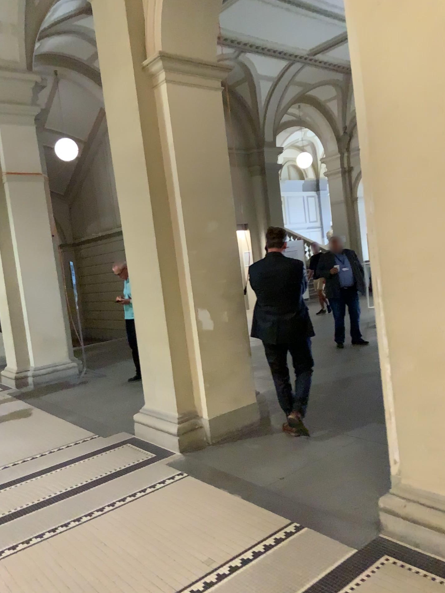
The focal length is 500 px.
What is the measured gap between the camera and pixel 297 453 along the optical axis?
150 inches

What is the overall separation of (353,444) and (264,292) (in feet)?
4.49

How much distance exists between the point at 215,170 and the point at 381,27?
7.01 ft

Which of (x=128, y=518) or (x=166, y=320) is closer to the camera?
(x=128, y=518)

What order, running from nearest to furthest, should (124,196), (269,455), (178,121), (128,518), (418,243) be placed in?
(418,243) < (128,518) < (269,455) < (178,121) < (124,196)

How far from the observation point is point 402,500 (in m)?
2.54

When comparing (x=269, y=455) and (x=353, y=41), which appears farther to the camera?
(x=269, y=455)

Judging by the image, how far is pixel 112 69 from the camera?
423 cm

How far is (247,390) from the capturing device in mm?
4557

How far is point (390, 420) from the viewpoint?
2.56 metres

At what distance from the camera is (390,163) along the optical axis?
2386mm

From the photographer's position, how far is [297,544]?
103 inches

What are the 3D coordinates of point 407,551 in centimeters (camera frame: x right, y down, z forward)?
(90, 124, 243)

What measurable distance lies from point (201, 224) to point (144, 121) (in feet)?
3.19

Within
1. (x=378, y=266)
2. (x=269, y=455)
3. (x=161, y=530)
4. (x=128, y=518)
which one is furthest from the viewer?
(x=269, y=455)

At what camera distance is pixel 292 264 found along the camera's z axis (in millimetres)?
4080

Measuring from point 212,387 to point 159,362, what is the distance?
52cm

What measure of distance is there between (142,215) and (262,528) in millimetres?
2674

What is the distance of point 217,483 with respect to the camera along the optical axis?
3430 mm

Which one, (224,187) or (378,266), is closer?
(378,266)

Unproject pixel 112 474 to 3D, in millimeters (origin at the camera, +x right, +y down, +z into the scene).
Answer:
(-837, 1354, 3796)

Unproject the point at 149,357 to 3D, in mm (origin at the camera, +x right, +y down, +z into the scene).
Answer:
(-646, 543, 4433)

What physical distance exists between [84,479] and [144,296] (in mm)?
1544
